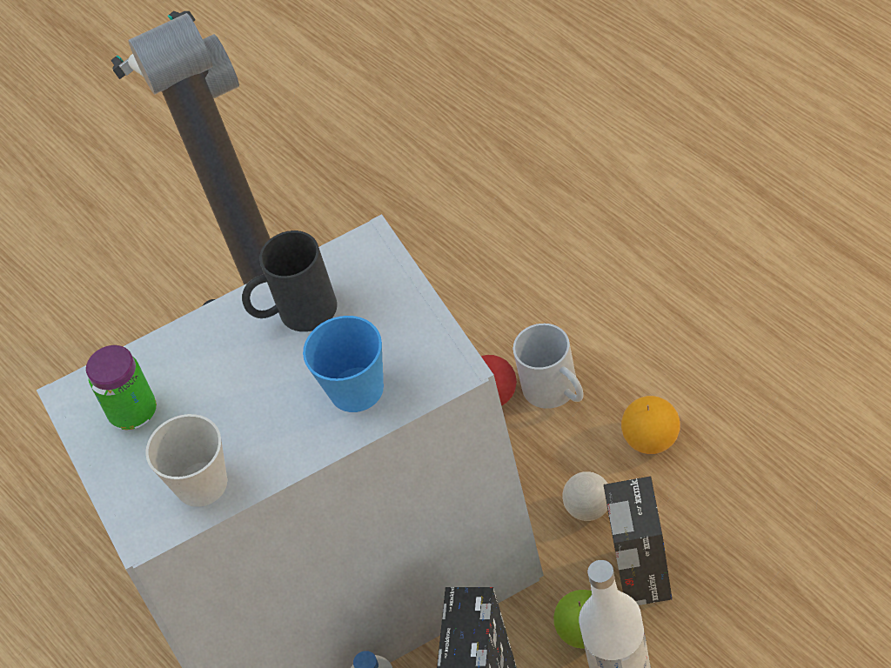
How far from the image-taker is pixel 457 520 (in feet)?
8.331

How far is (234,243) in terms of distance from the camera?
2859 mm

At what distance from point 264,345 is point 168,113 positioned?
40.60 inches

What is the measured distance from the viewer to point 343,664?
2647mm

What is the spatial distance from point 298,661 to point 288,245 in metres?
0.546

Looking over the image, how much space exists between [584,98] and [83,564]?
3.542ft

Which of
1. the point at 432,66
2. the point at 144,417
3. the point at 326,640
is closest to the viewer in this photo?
the point at 144,417

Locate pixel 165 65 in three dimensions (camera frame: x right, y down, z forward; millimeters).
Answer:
(-363, -348, 2642)

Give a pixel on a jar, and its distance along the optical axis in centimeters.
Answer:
[120, 387], 234.3 centimeters

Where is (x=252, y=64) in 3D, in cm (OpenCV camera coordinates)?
(-32.3, -45.1, 341.5)

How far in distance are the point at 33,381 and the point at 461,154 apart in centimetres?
75.2

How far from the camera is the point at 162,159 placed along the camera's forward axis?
3318 mm

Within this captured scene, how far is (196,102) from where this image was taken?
269.9 cm

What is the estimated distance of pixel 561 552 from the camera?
275.7 centimetres

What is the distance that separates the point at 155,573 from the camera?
7.603ft

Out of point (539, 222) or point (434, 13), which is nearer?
point (539, 222)

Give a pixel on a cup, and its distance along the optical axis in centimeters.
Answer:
[346,362], 239.6 centimeters

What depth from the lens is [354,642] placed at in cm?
262.2
